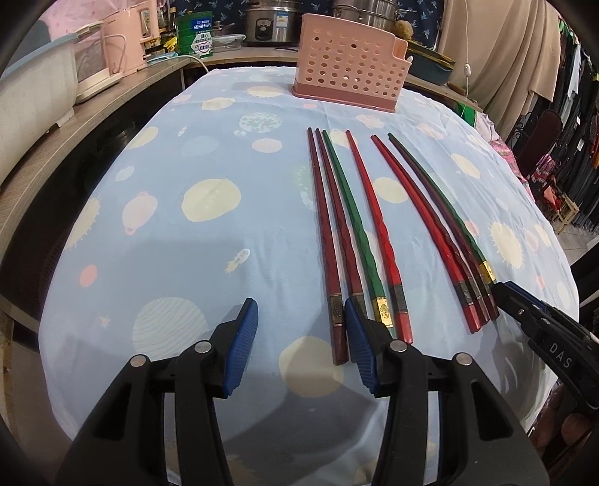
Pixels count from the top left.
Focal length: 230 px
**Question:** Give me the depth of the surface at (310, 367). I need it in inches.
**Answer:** 4.2in

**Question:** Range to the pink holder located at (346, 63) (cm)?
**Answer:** 26.4cm

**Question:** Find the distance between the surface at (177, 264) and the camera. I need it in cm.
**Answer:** 13.1cm

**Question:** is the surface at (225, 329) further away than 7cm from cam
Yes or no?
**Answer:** yes

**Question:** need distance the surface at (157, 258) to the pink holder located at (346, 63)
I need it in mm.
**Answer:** 350mm

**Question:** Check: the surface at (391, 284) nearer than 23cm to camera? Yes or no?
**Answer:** yes

